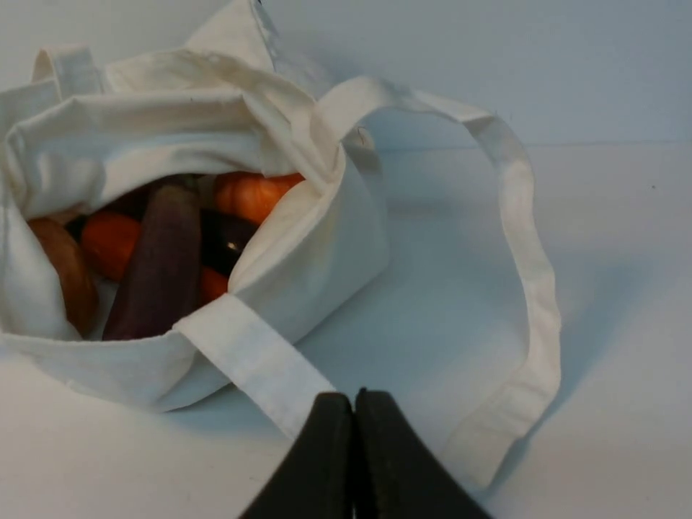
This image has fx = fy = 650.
**Question:** Please report the distance between the lens and point <227, 107>. Round it. Reply in plain English.
**Answer:** Depth: 13 inches.

**Question:** So how much further back is point <24, 373> than point <562, 488>, then? Round it. Reply in plain English.
**Answer:** by 8 inches

**Question:** Of point <24, 392> and point <68, 216>, which one is farther from the camera? Reply in plain English.
**Answer:** Farther: point <68, 216>

**Question:** Ranking point <626, 52> and point <52, 412> by distance from the camera, which comes out farther? Reply in plain English.
**Answer:** That's point <626, 52>.

